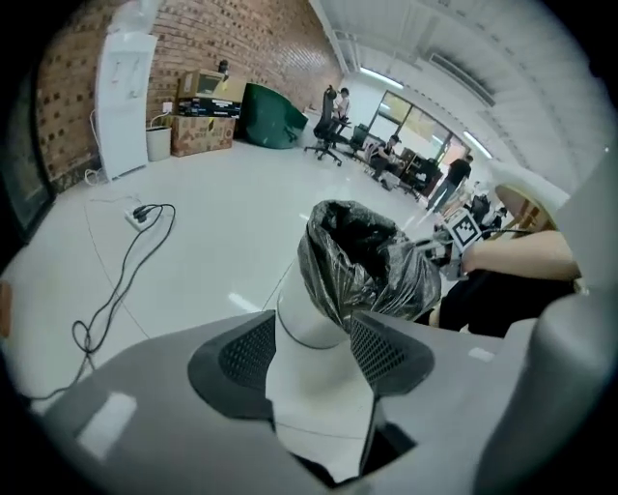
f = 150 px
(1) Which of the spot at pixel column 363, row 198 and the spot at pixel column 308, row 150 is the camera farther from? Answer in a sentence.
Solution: In this photo, of the spot at pixel column 363, row 198 and the spot at pixel column 308, row 150, the more distant one is the spot at pixel column 308, row 150.
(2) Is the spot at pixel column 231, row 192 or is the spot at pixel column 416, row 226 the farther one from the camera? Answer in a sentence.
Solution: Between the spot at pixel column 231, row 192 and the spot at pixel column 416, row 226, the more distant from the lens is the spot at pixel column 416, row 226.
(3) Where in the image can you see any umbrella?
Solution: The camera can't see the umbrella from here.
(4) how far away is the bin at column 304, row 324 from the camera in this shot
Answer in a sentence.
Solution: The bin at column 304, row 324 sits 11.7 inches from the camera.
